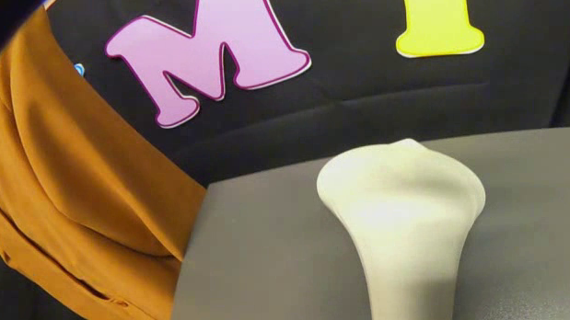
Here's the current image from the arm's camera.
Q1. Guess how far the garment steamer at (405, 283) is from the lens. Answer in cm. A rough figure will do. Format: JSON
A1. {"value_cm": 14}

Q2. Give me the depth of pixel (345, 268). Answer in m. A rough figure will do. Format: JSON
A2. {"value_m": 0.19}

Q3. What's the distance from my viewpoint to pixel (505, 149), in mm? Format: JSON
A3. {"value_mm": 202}

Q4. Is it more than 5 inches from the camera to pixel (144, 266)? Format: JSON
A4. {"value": true}

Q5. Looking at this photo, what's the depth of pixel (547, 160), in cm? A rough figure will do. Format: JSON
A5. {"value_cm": 17}

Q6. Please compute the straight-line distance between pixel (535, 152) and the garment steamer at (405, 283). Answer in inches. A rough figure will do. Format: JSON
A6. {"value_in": 7}

